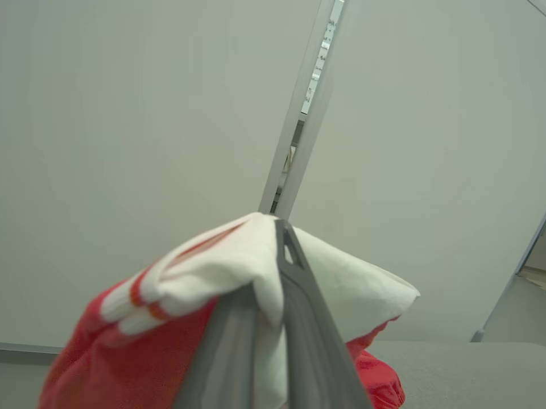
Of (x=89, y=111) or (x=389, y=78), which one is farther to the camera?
(x=389, y=78)

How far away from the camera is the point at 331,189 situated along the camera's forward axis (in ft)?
2.384

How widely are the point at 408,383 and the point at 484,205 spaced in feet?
2.291

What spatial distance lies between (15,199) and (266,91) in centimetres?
55.6

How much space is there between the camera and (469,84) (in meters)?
0.751

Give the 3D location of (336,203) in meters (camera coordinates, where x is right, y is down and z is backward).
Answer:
(0.169, -0.003, -0.743)

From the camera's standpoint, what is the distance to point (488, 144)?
0.835 meters

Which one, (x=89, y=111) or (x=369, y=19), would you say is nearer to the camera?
(x=89, y=111)

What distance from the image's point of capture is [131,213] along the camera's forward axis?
59.4cm

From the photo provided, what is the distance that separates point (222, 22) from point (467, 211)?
0.883 metres

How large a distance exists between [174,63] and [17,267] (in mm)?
540

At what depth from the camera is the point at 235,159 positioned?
0.632m

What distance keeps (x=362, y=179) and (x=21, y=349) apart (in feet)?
3.051

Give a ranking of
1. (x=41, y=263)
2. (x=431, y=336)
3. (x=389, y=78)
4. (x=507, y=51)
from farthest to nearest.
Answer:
(x=431, y=336) > (x=507, y=51) > (x=389, y=78) > (x=41, y=263)

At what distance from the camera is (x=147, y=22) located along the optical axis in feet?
1.598

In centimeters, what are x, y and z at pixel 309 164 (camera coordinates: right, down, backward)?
(9.0, -9.9, -69.2)

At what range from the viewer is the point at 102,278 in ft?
2.018

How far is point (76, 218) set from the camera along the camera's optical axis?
563mm

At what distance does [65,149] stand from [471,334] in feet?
4.753

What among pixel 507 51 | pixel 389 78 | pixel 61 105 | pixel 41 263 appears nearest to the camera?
pixel 61 105

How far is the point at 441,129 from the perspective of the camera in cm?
76.7

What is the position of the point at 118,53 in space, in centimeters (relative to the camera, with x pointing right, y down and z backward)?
(-28.3, -27.8, -49.0)
